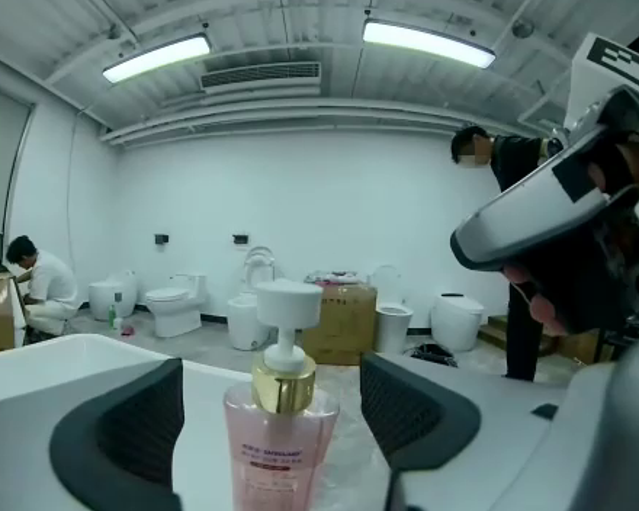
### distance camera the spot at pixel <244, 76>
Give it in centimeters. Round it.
174 cm

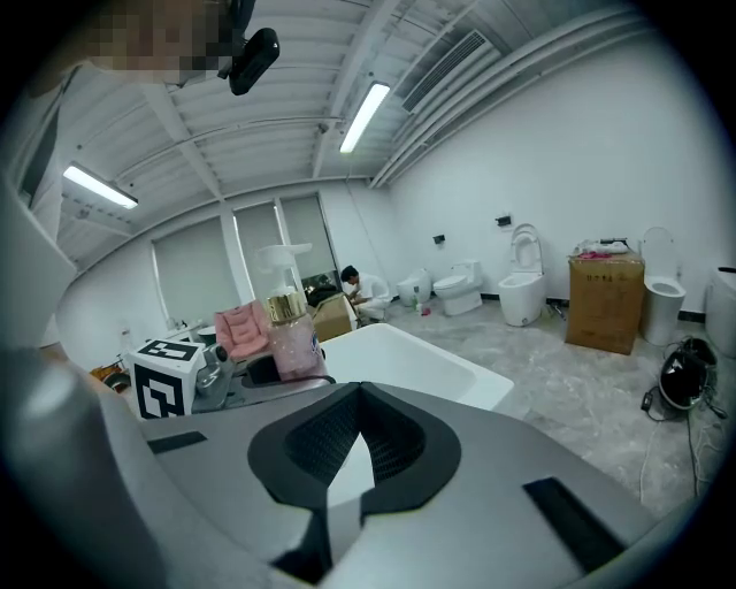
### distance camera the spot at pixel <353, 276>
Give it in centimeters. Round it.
241 cm

